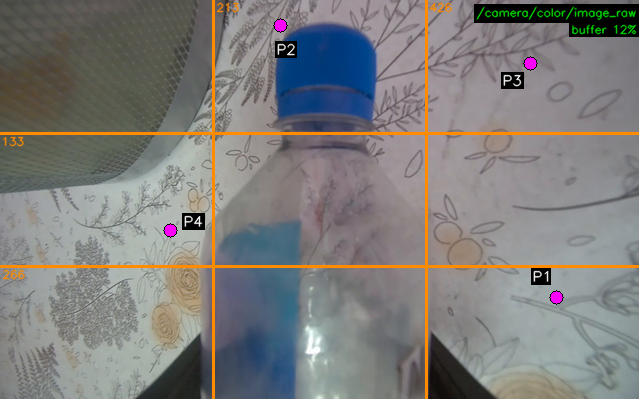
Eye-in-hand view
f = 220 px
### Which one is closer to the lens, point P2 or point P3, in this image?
In the depth comparison of point P2 and point P3, the closer one is point P3.

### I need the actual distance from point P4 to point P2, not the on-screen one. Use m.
Measured in 3D, the distance from point P4 to point P2 is 0.135 metres.

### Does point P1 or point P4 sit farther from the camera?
Of point P1 and point P4, the camera is farther from point P4.

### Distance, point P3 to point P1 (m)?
The 3D distance between point P3 and point P1 comes to 0.080 metres.

